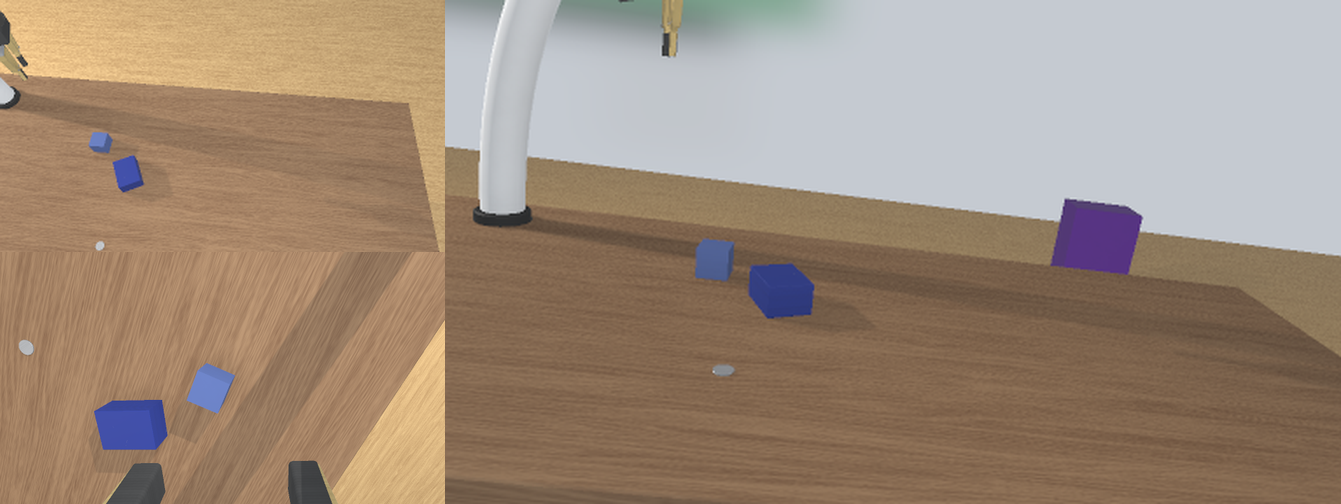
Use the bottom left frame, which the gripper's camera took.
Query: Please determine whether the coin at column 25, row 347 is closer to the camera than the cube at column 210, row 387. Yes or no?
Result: no
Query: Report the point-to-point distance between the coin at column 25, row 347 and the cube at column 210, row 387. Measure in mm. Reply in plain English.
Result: Straight-line distance, the coin at column 25, row 347 to the cube at column 210, row 387: 324mm.
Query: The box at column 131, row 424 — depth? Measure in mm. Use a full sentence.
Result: As far as I can tell, the box at column 131, row 424 is 417mm from the camera.
